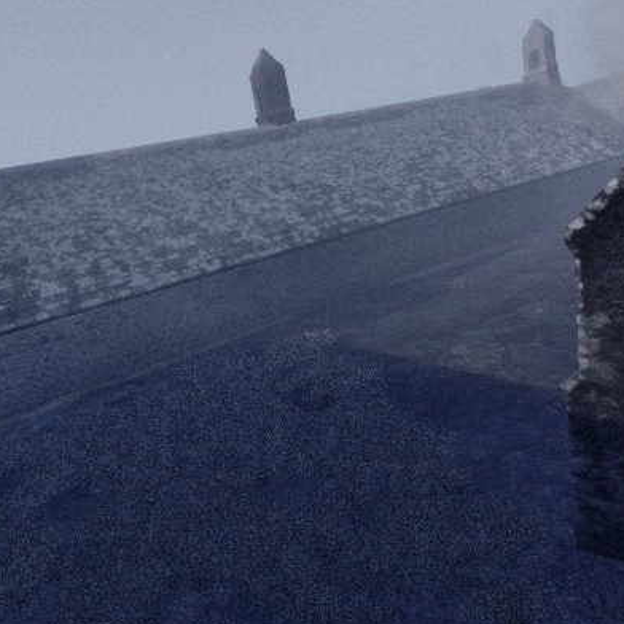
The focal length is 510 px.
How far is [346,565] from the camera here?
7028 mm

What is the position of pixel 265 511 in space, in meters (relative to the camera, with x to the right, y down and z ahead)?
(-0.75, 3.06, 7.79)

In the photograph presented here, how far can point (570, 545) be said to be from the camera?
7.15 meters

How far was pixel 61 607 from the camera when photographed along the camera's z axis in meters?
7.14

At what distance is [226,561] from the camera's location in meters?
7.07

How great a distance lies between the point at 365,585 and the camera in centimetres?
682

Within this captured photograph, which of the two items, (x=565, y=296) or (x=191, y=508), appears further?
(x=565, y=296)

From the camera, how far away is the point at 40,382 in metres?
17.0

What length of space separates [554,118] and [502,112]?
371 centimetres

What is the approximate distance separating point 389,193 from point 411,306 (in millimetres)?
8642

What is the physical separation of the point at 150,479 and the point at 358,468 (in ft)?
13.5

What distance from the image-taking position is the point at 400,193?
26942 millimetres

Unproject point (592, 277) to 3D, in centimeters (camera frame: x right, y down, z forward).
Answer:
(296, -37, 599)

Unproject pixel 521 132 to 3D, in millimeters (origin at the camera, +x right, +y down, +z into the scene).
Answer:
(12774, -11206, 34202)

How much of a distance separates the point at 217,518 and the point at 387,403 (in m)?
5.05

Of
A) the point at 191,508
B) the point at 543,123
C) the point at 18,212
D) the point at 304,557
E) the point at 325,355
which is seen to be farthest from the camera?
the point at 543,123

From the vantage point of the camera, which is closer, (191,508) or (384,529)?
(384,529)

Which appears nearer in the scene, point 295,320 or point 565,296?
point 565,296

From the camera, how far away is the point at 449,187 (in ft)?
92.8

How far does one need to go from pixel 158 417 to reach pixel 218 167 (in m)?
15.8

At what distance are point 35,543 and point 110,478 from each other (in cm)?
243

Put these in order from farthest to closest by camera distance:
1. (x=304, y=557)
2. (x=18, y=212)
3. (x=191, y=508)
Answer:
(x=18, y=212)
(x=191, y=508)
(x=304, y=557)

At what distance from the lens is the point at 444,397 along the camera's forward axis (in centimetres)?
1205
